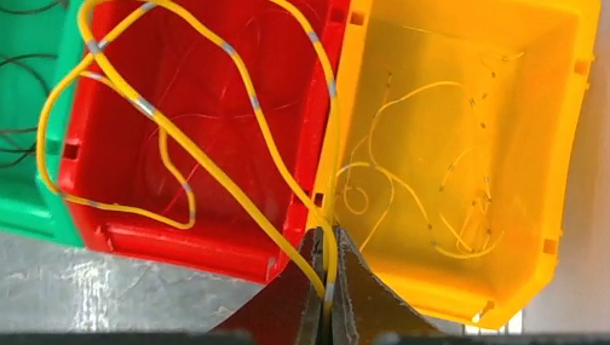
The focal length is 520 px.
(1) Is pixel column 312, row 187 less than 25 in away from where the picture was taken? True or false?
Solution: true
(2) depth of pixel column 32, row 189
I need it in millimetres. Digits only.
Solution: 318
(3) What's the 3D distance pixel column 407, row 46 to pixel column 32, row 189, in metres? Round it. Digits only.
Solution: 0.24
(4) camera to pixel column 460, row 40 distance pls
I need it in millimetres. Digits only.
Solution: 317
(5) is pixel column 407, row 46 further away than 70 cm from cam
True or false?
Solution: false
